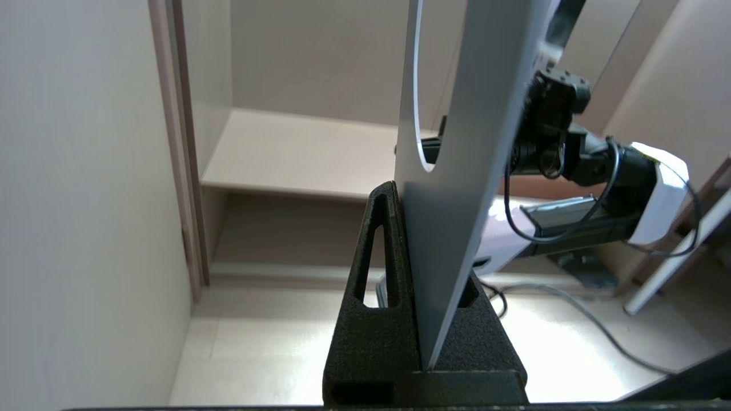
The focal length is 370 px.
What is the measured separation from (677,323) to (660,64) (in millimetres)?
797

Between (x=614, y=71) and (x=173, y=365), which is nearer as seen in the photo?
(x=173, y=365)

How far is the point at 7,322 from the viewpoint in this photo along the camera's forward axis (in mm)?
305

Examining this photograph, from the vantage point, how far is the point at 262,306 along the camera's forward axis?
1.027 metres

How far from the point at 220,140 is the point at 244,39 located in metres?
0.301

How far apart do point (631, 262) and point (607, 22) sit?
0.721 metres

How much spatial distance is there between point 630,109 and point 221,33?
1237 mm

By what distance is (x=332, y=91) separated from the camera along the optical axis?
1.177m

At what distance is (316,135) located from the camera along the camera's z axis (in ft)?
3.803

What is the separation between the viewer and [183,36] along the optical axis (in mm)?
674

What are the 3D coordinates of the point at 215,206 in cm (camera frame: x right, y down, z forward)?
(-43.4, -1.0, 105.9)

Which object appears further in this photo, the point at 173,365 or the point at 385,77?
the point at 385,77

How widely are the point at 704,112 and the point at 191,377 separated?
4.709 feet

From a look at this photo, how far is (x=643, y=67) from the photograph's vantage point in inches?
44.45

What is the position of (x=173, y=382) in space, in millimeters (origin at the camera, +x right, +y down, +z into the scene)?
(-437, 391, 829)

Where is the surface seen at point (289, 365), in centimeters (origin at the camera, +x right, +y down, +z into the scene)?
(-19.2, 38.8, 91.6)

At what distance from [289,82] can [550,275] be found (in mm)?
1044

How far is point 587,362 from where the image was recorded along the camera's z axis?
3.278 ft

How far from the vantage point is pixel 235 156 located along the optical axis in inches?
39.28

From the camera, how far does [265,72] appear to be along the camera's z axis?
3.696 ft
